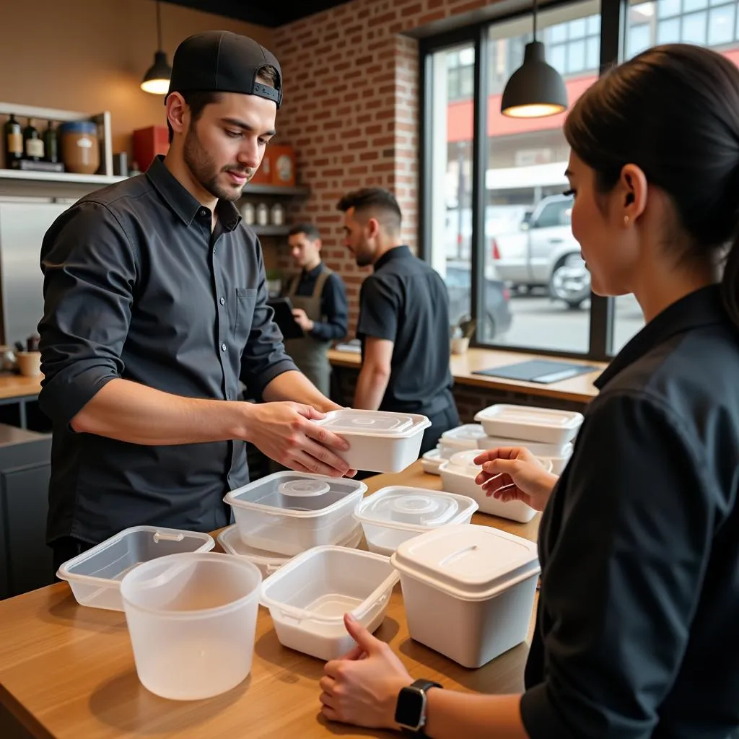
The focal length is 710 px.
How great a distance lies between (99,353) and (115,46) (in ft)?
13.2

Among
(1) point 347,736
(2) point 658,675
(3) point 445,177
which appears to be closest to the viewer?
(2) point 658,675

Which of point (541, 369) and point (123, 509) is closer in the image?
point (123, 509)

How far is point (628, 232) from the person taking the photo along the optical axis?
0.82m

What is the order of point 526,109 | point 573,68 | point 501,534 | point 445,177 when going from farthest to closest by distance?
1. point 445,177
2. point 573,68
3. point 526,109
4. point 501,534

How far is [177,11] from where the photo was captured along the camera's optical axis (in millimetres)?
4871

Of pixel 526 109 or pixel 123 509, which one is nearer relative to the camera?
pixel 123 509

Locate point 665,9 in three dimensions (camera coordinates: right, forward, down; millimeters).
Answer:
(1544, 3689, -1880)

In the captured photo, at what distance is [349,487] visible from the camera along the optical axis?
160 centimetres

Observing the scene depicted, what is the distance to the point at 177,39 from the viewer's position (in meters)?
4.90

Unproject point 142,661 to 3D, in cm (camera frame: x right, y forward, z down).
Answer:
(-33, 102, 42)

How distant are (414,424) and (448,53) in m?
3.92

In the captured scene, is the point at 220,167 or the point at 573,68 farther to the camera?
the point at 573,68

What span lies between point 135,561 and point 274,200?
432cm

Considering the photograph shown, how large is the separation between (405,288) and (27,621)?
1910mm

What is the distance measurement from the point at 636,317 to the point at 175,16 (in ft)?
12.0

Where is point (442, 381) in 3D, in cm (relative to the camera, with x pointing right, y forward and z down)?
(31, 300, 5)

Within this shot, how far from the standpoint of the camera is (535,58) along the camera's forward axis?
3.11 m

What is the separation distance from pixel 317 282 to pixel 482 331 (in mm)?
1137

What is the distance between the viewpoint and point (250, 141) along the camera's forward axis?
64.2 inches

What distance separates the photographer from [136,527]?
1.44 meters

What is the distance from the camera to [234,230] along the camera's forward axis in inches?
72.4

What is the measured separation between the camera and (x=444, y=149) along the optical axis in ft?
15.7
